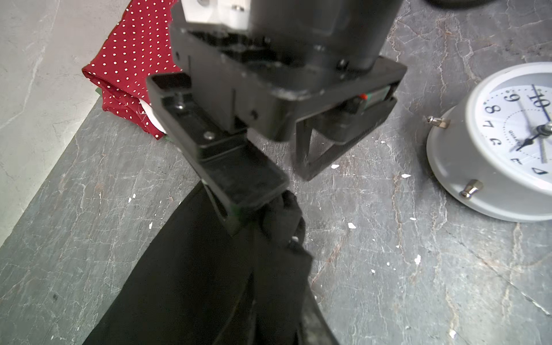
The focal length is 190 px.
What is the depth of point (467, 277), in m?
0.127
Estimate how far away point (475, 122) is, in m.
0.114
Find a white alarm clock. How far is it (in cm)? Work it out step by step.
Pixel: (489, 140)
Edges: (489, 76), (489, 215)
Apparent size = 215 - 76 = 139 px
True size ≈ 8.3 cm
Distance = focal length × true size / apparent size = 190 × 8.3 / 139 = 11.3 cm
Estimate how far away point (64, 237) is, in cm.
25.5
